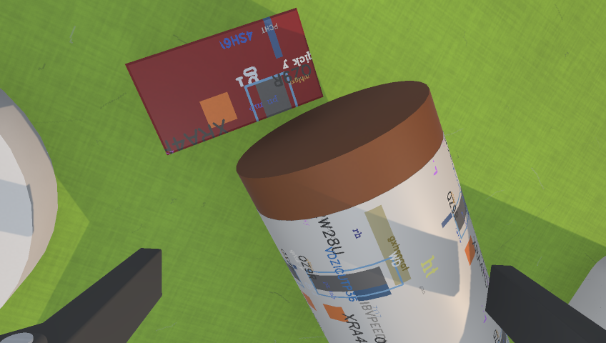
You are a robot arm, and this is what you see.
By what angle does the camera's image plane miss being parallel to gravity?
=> ~69 degrees
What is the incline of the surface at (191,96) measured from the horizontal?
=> ~0 degrees
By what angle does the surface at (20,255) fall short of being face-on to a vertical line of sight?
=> ~0 degrees
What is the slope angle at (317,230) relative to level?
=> ~36 degrees
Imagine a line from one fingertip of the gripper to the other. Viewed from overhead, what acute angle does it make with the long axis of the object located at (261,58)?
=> ~22 degrees
